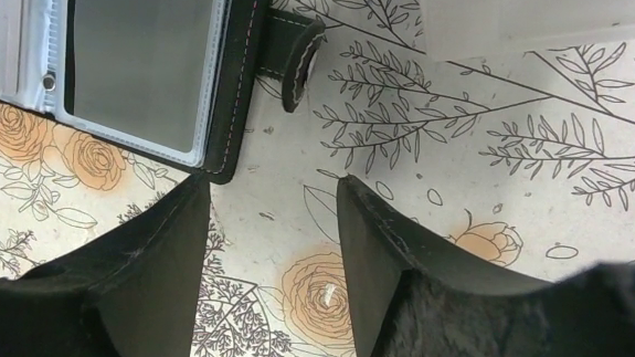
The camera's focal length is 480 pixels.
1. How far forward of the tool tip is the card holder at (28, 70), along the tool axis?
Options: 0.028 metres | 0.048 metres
0.048 metres
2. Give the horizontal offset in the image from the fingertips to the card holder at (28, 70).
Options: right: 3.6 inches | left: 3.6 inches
left: 3.6 inches
